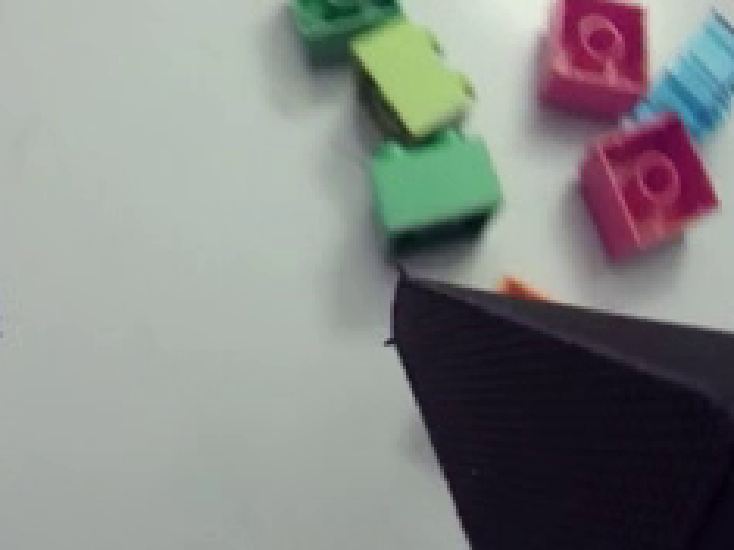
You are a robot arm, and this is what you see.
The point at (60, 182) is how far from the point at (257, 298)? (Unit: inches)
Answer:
2.9 inches
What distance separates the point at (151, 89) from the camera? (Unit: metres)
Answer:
0.217 metres
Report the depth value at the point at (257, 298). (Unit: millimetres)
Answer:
204 millimetres
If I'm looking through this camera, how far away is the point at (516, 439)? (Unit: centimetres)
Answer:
8.1 centimetres
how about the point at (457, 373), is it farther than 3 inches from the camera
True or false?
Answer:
true
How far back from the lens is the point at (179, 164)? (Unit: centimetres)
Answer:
21.2 centimetres
